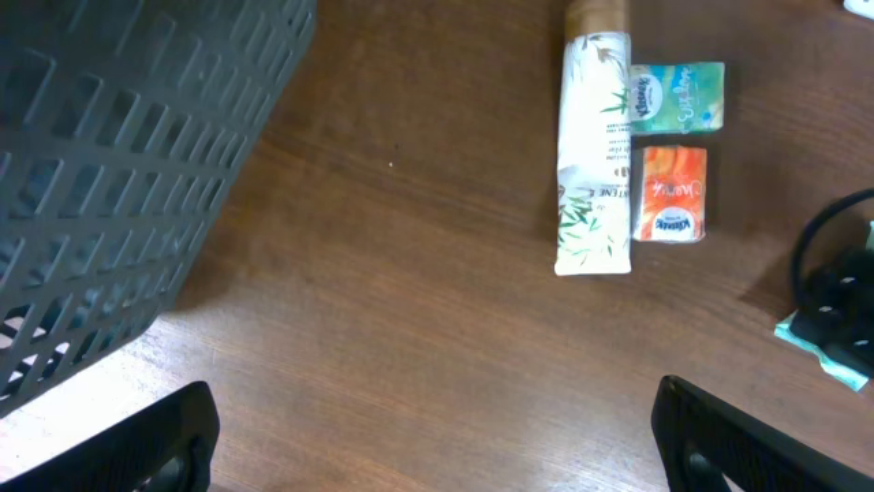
Q1. With depth held fixed, what translation aligns the gripper with the dark grey lattice basket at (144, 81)?
(1) left by 0.133 metres, up by 0.052 metres
(2) right by 0.133 metres, up by 0.052 metres
(3) right by 0.133 metres, down by 0.052 metres
(4) left by 0.133 metres, down by 0.052 metres
A1. 1

Q2. Please estimate how far the dark grey lattice basket lies ahead of the gripper tips along its pointing axis.
(1) 0.044 metres
(2) 0.141 metres
(3) 0.251 metres
(4) 0.079 metres
A2. 2

